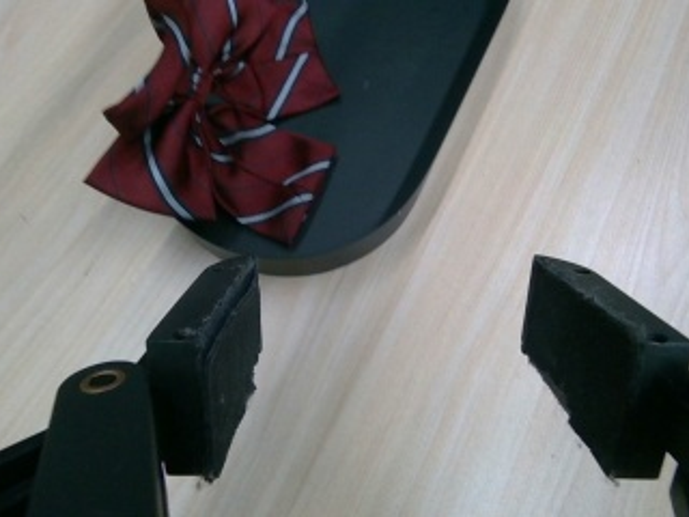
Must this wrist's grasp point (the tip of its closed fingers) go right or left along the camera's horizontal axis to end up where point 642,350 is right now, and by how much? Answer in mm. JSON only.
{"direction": "right", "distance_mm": 31}

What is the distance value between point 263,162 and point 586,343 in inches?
8.37

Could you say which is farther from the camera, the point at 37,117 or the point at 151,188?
the point at 37,117

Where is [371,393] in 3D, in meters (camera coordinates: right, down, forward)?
(0.013, 0.065, 0.227)

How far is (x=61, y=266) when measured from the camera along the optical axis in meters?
0.25

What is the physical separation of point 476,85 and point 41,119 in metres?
0.27

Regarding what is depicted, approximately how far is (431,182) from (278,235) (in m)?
0.09

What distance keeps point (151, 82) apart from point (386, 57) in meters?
0.15

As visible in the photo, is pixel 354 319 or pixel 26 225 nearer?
pixel 354 319

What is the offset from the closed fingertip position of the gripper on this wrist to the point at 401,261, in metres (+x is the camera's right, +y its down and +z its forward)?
(0.018, -0.005, 0.135)

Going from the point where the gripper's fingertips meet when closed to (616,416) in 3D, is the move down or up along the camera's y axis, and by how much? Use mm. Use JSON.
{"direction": "down", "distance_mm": 18}

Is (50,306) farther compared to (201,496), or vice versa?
(50,306)

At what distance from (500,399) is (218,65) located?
0.21 meters

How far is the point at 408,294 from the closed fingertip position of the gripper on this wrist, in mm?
132

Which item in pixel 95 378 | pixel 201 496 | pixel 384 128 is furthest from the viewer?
pixel 384 128

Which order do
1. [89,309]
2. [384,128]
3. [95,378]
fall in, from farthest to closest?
[384,128] > [89,309] > [95,378]

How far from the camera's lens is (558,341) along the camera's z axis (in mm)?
88

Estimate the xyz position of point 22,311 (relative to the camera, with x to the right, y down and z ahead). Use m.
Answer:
(-0.168, 0.028, 0.245)

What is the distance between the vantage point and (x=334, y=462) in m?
0.22

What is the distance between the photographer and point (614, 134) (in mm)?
269

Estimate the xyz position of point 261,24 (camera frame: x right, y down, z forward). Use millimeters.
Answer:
(-43, -122, 244)

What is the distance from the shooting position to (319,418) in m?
0.22

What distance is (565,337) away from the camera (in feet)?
0.28

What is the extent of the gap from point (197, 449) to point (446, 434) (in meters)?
0.17

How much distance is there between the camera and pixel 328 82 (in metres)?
0.27

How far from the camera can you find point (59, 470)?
0.05 m

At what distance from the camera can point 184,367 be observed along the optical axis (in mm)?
69
